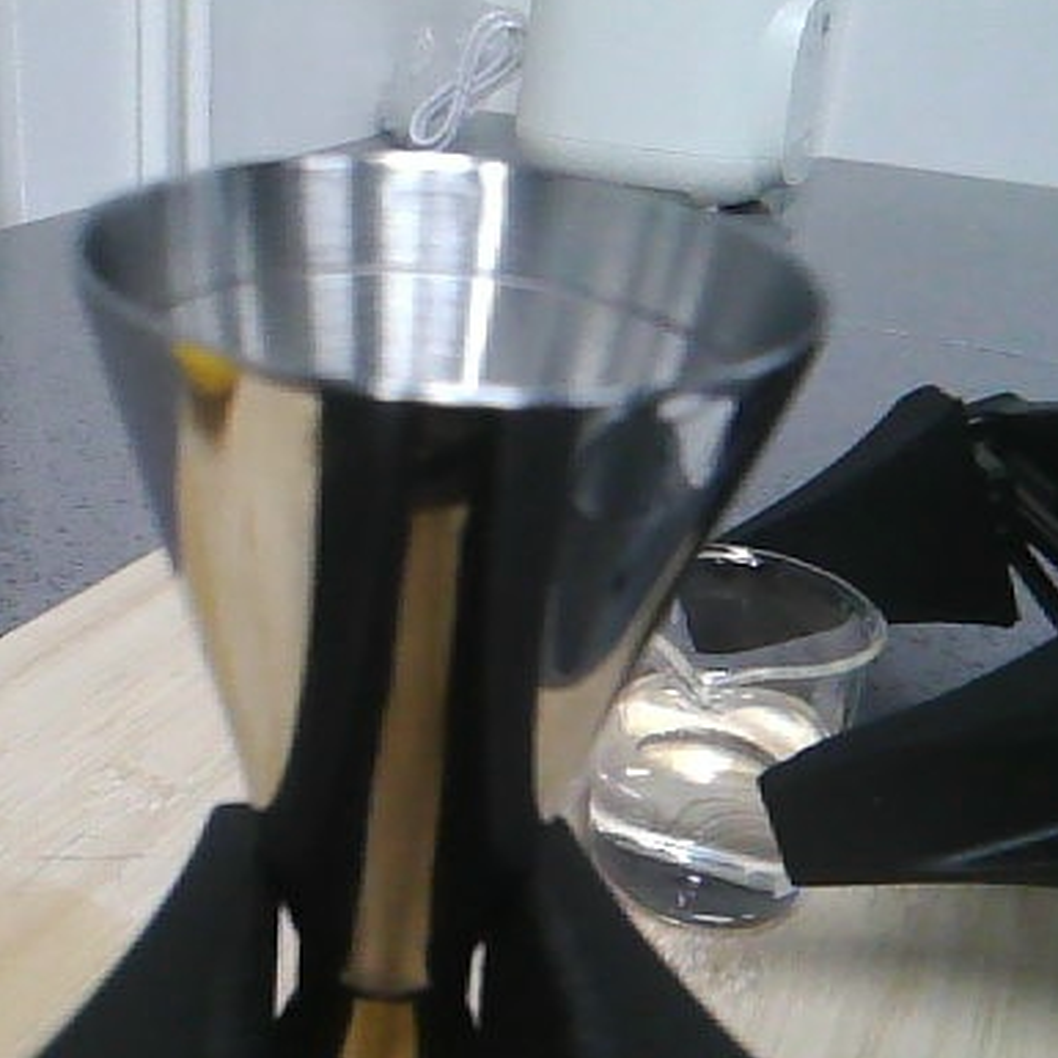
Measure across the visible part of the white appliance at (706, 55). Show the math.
True size ~ 21.1 cm
Endpoints: (527, 32), (822, 70)
Size in pixels = sqrt((822 - 527)**2 + (70 - 32)**2) = 297 px
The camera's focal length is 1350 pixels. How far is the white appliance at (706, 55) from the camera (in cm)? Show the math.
Depth = focal length * true size / size in pixels = 1350 * 21.1 / 297 = 95.9 cm
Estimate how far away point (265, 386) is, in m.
0.067
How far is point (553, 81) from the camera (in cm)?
97.9
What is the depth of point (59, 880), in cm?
26.4
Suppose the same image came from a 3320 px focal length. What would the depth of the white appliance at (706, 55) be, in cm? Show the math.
Depth = focal length * true size / size in pixels = 3320 * 21.1 / 297 = 235.9 cm
